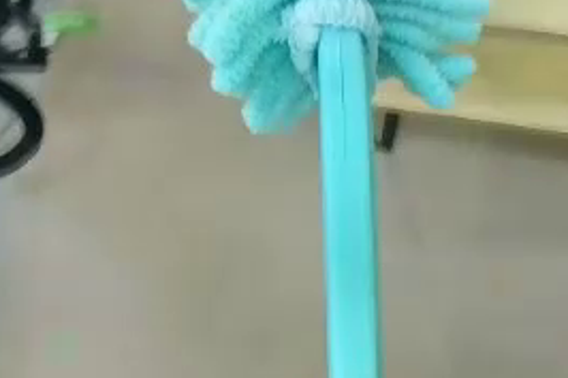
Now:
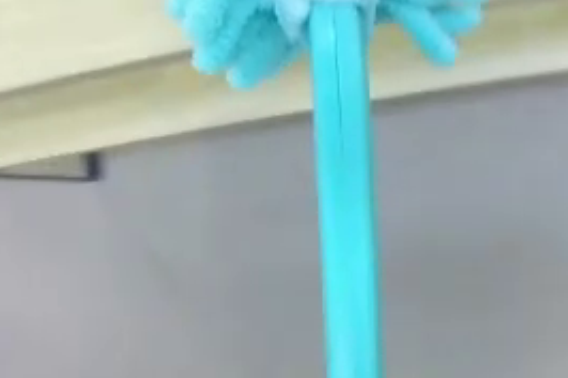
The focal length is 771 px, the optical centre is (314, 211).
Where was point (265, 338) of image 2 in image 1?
[483, 327]
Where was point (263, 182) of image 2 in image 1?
[527, 198]
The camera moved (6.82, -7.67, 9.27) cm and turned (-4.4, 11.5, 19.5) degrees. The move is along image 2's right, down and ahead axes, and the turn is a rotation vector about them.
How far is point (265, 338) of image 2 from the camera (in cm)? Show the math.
Match in image 1: (483, 327)
Lens distortion: small
Corrected for the turn = (483, 327) rotated by (4.4, -11.5, -19.5) degrees = (346, 230)
Parallax in y = 230 − 338 = -108 px
Pixels from centre = 230 − 211 = 19 px
Depth = (focal length × move down − pixels from centre × move ahead) / parallax = (771 × (-7.67) − 19 × 9.27) / (-108) = (-5913.57 − 176.13) / (-108) = -6089.7 / (-108) = 56.4 cm
